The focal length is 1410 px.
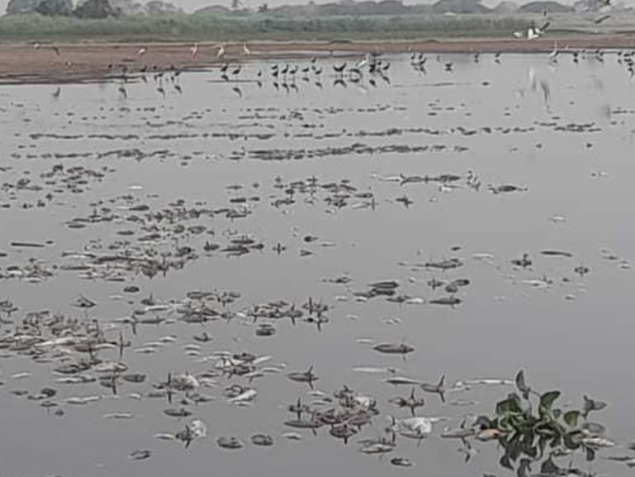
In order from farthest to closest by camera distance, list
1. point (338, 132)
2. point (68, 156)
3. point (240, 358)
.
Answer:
point (338, 132)
point (68, 156)
point (240, 358)

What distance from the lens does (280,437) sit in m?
10.2

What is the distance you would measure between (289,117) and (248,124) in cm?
290

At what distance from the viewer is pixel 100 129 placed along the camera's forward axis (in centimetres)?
3745

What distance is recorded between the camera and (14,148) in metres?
31.9

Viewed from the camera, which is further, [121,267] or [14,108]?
[14,108]

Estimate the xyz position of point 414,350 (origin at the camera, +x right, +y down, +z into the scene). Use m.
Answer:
(0.85, 0.99, 12.43)

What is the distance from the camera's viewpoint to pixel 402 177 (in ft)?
81.8

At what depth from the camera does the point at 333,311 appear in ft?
46.1

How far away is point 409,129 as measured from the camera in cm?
3612

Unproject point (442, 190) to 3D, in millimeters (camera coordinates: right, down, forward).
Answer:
(2028, -779, 22987)

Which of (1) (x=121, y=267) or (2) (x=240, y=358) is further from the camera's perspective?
(1) (x=121, y=267)

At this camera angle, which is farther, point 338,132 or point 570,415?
point 338,132

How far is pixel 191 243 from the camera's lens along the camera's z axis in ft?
58.4

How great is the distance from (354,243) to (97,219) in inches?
164

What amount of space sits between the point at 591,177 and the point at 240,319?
12.7 m

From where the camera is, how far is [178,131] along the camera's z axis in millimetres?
36407

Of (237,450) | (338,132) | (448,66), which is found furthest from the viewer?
(448,66)

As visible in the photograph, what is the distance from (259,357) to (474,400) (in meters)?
2.10

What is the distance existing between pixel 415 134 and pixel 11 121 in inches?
500

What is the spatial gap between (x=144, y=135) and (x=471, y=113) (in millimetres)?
11027

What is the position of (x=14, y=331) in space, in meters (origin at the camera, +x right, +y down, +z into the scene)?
(-2.81, 0.87, 13.09)

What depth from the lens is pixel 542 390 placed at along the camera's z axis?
11227 mm
